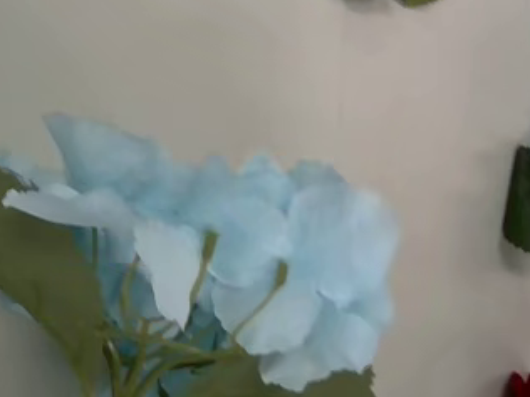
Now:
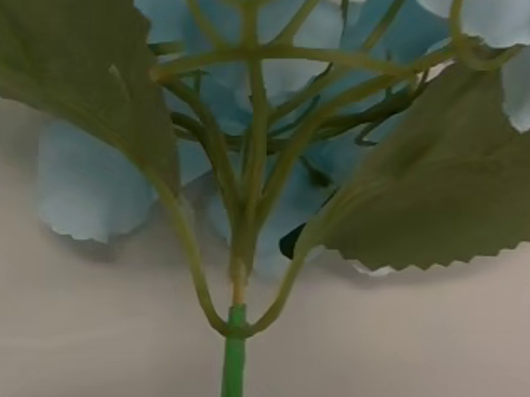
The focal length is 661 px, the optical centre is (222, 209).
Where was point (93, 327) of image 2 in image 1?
out of view
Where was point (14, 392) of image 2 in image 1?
out of view
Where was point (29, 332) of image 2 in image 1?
out of view
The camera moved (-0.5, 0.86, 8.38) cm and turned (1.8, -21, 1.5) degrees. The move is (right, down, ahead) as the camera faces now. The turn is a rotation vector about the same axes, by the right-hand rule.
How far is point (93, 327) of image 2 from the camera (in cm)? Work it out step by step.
Same point in image 1: out of view, so can't triangulate
Depth by eye ≈ 17.6 cm
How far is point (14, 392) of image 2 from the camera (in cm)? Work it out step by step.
Same point in image 1: out of view, so can't triangulate
Depth by eye ≈ 17.1 cm
